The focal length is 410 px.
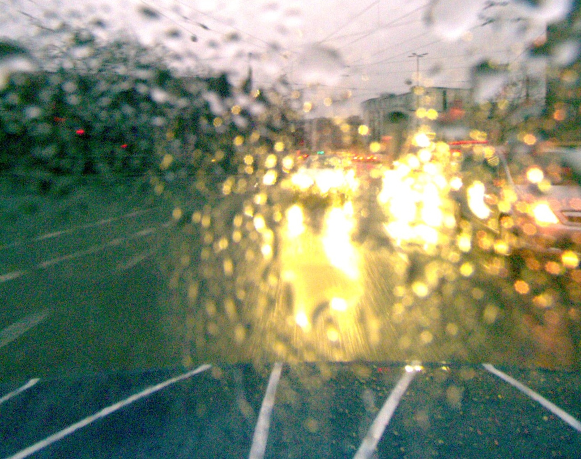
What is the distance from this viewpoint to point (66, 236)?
8.24 meters

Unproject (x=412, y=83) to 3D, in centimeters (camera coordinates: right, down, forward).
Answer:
(946, -1137, 3041)

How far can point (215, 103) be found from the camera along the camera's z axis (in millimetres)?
29879

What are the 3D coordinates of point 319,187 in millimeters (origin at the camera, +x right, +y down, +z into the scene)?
(950, -1454, 13517)

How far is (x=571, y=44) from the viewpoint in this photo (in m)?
70.9

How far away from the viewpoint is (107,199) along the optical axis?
13.2 meters

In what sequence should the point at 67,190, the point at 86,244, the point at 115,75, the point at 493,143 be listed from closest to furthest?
the point at 86,244
the point at 67,190
the point at 115,75
the point at 493,143

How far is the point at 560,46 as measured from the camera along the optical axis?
72.8m

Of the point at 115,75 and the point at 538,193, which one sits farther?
the point at 115,75

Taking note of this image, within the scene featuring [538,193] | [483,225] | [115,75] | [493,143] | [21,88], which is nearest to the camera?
[538,193]

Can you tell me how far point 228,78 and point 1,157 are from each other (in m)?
17.7

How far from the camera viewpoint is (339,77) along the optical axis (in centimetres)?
2020

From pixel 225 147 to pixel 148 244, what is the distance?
54198 millimetres

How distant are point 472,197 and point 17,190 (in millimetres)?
16846

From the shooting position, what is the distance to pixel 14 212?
11.0m

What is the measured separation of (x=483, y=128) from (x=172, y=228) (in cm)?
5374

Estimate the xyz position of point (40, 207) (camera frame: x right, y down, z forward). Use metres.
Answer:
(-7.24, -0.68, 11.62)

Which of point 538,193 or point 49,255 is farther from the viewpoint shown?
point 49,255

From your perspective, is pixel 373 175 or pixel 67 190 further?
pixel 373 175

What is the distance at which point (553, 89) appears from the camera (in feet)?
248

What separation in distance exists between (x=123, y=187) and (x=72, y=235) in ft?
33.7

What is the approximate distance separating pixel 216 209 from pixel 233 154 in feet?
164

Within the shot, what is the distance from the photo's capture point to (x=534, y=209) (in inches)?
237
